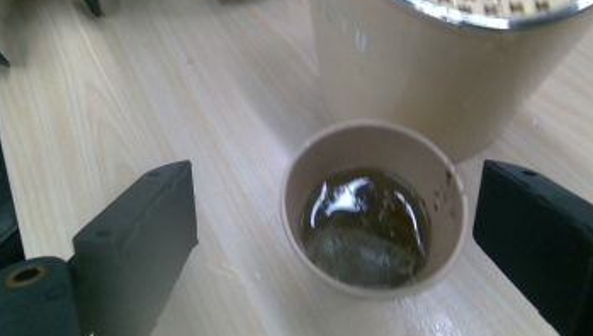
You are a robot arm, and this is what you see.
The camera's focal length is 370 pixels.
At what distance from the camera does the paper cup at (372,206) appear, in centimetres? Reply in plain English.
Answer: In camera coordinates, the paper cup at (372,206) has a depth of 18.0 cm.
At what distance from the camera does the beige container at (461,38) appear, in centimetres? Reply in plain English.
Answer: In camera coordinates, the beige container at (461,38) has a depth of 13.3 cm.
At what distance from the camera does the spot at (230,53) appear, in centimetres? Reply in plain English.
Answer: In camera coordinates, the spot at (230,53) has a depth of 29.8 cm.
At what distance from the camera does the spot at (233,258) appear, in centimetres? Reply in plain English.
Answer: In camera coordinates, the spot at (233,258) has a depth of 22.3 cm.
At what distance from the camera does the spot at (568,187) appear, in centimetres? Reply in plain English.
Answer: In camera coordinates, the spot at (568,187) has a depth of 22.7 cm.
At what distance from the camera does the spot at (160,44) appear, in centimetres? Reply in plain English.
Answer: In camera coordinates, the spot at (160,44) has a depth of 31.0 cm.
